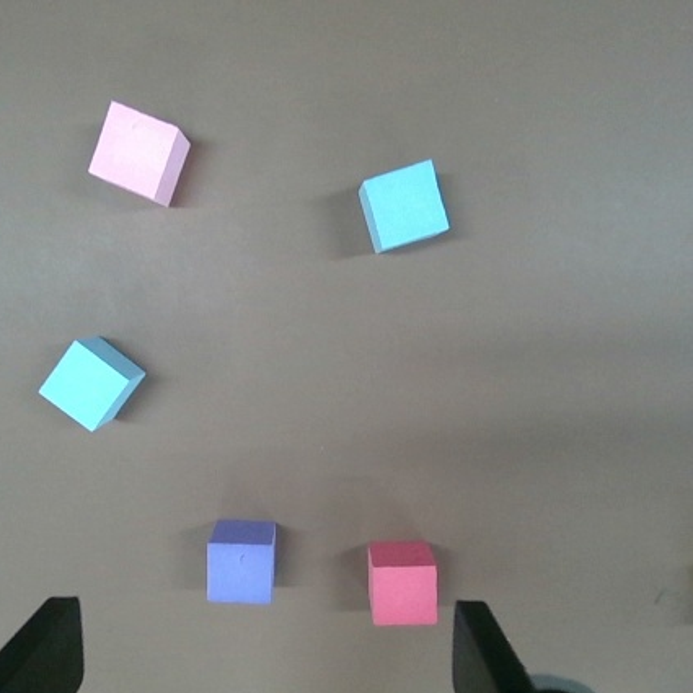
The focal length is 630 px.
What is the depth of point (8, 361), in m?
0.623
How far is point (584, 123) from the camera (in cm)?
57.9
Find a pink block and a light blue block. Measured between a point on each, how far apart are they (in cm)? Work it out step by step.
Pink block: pixel (141, 150), depth ≈ 53.2 cm
Light blue block: pixel (93, 379), depth ≈ 56.3 cm
Offset in the image plane ≈ 19.8 cm
Depth offset = 56.3 − 53.2 = 3.1 cm
Total distance = √(offset in the image plane² + depth offset²) = √(19.8² + 3.1²) = 20.0 cm
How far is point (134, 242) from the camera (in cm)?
60.2
